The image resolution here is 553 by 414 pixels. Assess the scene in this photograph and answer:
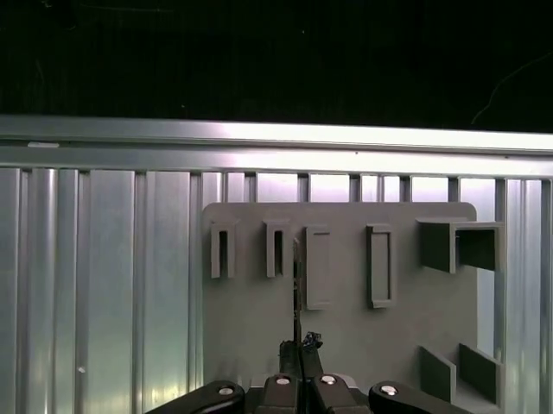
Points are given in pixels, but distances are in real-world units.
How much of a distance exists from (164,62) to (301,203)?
3.171ft

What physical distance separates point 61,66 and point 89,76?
0.08 metres

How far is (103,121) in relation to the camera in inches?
9.54

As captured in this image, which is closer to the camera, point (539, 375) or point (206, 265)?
point (206, 265)

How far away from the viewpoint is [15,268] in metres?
0.24

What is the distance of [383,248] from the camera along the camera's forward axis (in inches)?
9.65

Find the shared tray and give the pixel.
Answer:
[346,336]

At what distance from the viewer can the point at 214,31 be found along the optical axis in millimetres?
1046

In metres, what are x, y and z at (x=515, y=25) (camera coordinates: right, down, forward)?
(0.807, -0.628, 1.139)

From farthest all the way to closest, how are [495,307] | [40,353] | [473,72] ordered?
[473,72]
[495,307]
[40,353]

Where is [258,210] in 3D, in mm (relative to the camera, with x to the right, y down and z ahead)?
(-12, -1, 247)

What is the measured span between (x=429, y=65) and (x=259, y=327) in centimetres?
114.6

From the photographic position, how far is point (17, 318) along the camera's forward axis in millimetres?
240

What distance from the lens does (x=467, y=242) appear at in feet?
0.81

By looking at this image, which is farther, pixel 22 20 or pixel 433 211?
pixel 22 20

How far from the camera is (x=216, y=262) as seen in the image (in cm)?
22.5

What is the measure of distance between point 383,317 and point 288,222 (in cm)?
10.1

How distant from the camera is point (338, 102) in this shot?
3.534 feet
